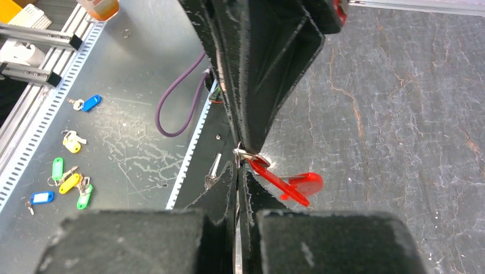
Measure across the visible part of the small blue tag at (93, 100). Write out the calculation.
Real size ≈ 5.0 cm
Endpoints: (82, 110), (100, 95)
Apparent size = √((100 − 82)² + (110 − 95)²) = 23 px
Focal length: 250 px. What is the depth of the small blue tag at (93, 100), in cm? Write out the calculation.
Distance = focal length × real size / apparent size = 250 × 5.0 / 23 = 54.3 cm
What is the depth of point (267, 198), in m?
0.088
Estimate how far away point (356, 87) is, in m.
0.458
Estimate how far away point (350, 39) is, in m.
0.494
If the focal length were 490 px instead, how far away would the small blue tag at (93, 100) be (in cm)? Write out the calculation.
Distance = focal length × real size / apparent size = 490 × 5.0 / 23 = 106.5 cm
